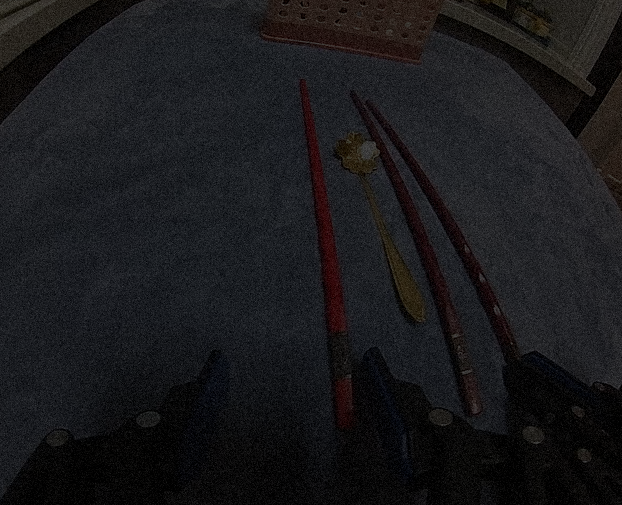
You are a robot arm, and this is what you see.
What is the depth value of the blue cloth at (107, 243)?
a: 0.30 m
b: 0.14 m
b
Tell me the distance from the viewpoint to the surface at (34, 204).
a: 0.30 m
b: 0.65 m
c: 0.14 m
c
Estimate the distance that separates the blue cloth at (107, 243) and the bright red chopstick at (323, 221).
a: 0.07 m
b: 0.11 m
b
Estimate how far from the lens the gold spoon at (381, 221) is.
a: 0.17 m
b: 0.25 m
a
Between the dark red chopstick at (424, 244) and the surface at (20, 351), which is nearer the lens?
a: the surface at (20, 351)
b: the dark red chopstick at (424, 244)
a
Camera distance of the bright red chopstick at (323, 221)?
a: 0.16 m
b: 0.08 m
a
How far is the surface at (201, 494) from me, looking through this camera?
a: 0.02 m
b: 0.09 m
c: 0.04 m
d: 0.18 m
b
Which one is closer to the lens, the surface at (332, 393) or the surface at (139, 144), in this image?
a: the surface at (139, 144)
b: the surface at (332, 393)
b
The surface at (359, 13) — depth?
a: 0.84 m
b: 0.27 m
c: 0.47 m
b
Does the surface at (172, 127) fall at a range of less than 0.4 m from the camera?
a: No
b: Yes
b
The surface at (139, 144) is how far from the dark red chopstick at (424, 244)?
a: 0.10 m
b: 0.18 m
b
